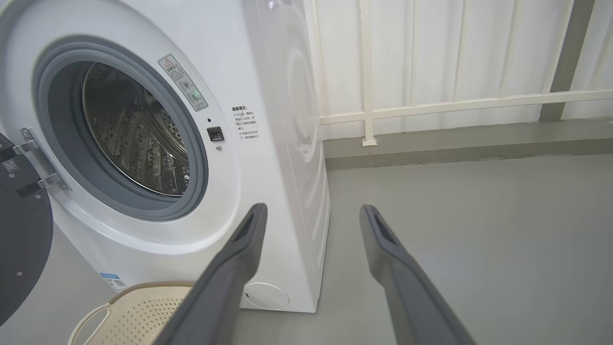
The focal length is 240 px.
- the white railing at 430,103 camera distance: 1.07 m.
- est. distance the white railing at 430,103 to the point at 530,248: 0.71 m.
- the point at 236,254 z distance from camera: 0.08 m.
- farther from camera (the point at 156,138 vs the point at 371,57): The point at 371,57.
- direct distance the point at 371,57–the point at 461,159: 0.59 m.
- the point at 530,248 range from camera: 0.58 m.
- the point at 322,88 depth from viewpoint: 1.09 m.
